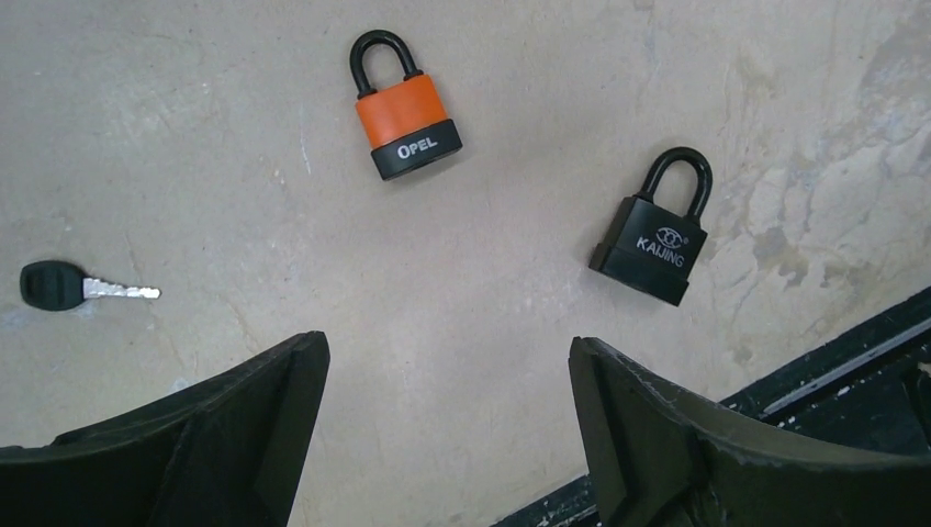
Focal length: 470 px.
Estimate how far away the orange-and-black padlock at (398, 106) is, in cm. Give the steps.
Actual size ≈ 7.3 cm
Edge pixels: (367, 33), (423, 164)
Size in pixels = √((423 − 367)² + (164 − 33)²) = 142 px
Distance = focal length × actual size ÷ size in pixels = 470 × 7.3 ÷ 142 = 24.2 cm
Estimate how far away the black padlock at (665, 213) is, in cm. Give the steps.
Actual size ≈ 8.8 cm
Edge pixels: (632, 287), (695, 151)
Size in pixels = √((695 − 632)² + (287 − 151)²) = 150 px
Distance = focal length × actual size ÷ size in pixels = 470 × 8.8 ÷ 150 = 27.6 cm
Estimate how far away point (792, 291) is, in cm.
31.6
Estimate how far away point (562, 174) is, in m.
0.28
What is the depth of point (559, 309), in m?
0.29
